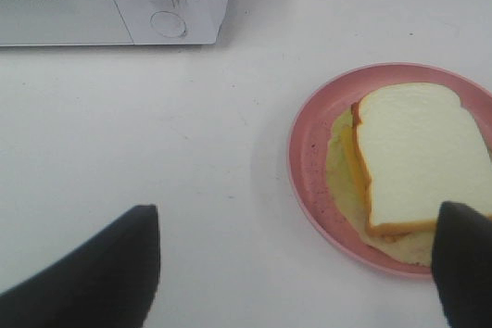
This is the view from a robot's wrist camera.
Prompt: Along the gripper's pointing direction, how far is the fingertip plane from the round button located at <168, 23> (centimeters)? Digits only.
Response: 39.3

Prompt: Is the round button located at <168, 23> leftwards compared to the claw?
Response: Yes

